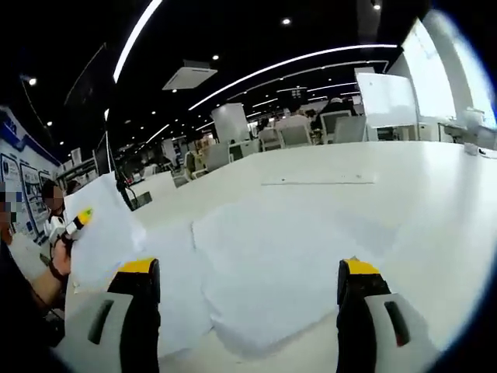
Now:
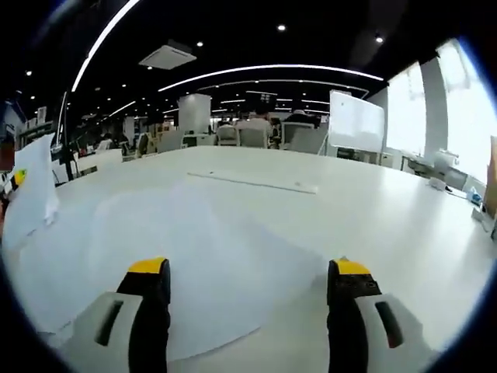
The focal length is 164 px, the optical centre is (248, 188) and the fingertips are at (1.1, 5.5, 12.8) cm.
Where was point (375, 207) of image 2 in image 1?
[425, 186]
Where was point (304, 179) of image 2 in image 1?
[362, 171]
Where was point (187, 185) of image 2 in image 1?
[263, 194]
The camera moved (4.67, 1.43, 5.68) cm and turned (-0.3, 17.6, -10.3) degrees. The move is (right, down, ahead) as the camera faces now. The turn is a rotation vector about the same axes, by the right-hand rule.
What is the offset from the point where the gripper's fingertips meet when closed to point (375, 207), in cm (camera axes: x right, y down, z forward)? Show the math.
Match in image 1: (425, 186)
Lens distortion: too large to triangulate
Estimated depth ≈ 22.2 cm
Right of the camera ≈ 22.1 cm
Down from the camera ≈ 3.4 cm
From the fingertips = (right, down, depth) − fingertips = (22.1, 3.4, 22.2) − (1.1, 5.5, 12.8) = (21.0, -2.1, 9.4) cm
If I closed now, would that point be between the fingertips? no
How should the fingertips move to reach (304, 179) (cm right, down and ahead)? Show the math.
Match in image 1: (362, 171)
Lens distortion: too large to triangulate
Estimated depth ≈ 35.8 cm
Right of the camera ≈ 12.8 cm
Down from the camera ≈ -2.0 cm
From the fingertips = (right, down, depth) − fingertips = (12.8, -2.0, 35.8) − (1.1, 5.5, 12.8) = (11.7, -7.5, 23.0) cm
If I closed now, would that point be between the fingertips? no
